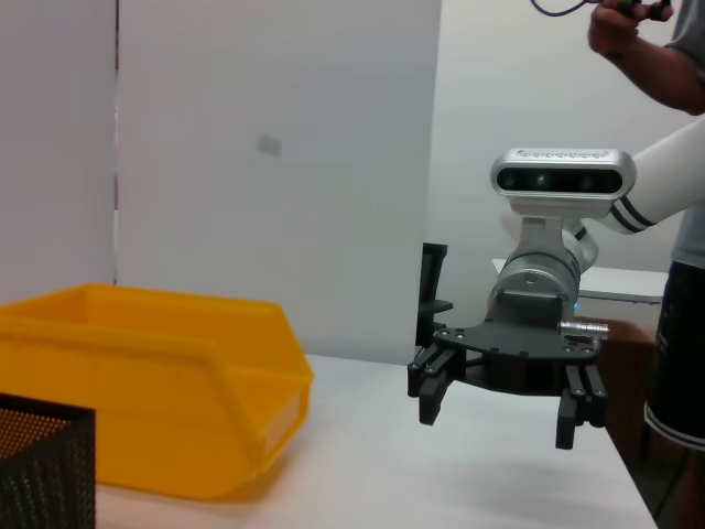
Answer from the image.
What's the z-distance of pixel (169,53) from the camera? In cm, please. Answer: roughly 82.3 cm
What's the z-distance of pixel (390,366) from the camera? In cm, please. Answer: roughly 80.6 cm
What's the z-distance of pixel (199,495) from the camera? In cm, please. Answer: roughly 46.2 cm
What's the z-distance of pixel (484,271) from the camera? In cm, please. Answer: roughly 270.3 cm
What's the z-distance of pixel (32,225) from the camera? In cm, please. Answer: roughly 69.7 cm
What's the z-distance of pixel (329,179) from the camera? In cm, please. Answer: roughly 82.4 cm
